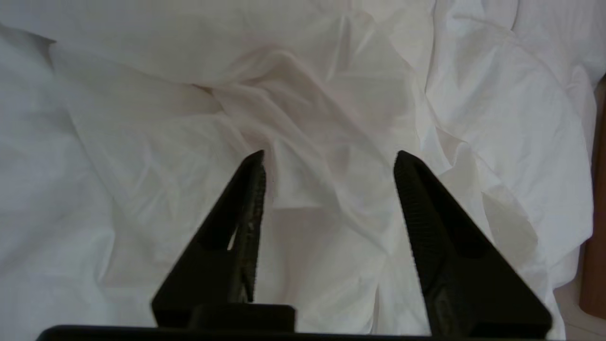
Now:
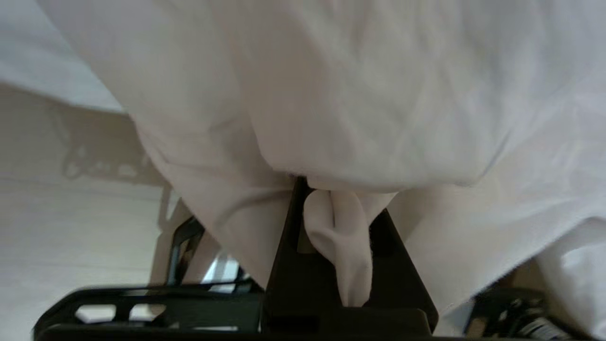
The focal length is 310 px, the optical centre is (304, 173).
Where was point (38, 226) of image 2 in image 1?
out of view
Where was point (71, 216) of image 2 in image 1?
out of view
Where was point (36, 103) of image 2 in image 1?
out of view
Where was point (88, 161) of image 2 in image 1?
out of view
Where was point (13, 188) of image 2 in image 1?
out of view
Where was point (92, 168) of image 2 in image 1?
out of view
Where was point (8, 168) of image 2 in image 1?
out of view
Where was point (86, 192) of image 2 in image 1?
out of view
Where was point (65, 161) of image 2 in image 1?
out of view
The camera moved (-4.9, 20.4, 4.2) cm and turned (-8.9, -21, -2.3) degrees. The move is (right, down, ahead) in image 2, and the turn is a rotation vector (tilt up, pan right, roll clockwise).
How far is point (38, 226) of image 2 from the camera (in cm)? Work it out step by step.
Match in image 1: out of view, so can't triangulate
Depth ~ 69.3 cm
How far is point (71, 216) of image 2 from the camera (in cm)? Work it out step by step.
Match in image 1: out of view, so can't triangulate
Depth ~ 71.5 cm
